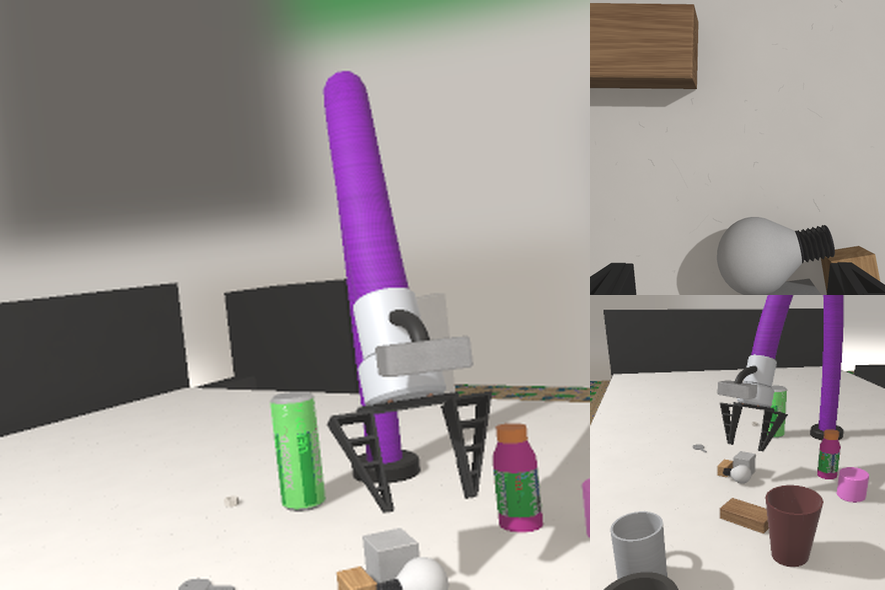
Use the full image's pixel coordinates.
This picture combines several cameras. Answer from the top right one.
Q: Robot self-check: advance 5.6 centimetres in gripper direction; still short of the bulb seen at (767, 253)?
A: No.
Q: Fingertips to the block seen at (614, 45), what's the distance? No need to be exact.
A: ~14 centimetres.
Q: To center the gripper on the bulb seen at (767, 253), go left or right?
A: Right.
